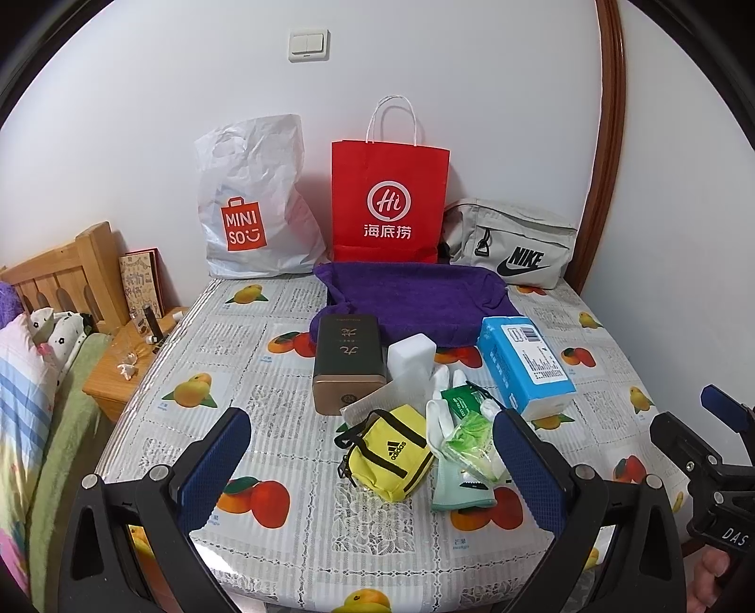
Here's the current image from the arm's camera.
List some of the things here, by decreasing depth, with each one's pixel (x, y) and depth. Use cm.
1. beige nike bag: [533, 247]; 56.7 cm
2. purple towel: [447, 304]; 53.1 cm
3. red paper bag: [388, 199]; 53.1 cm
4. red paper bag: [243, 225]; 46.5 cm
5. white plastic bag: [255, 222]; 46.5 cm
6. green plastic package: [464, 400]; 34.0 cm
7. white plastic bag: [414, 388]; 32.3 cm
8. blue white box: [531, 380]; 31.7 cm
9. white sponge: [415, 352]; 31.6 cm
10. white glove: [440, 425]; 29.9 cm
11. yellow adidas bag: [390, 453]; 28.1 cm
12. green plastic package: [470, 445]; 26.7 cm

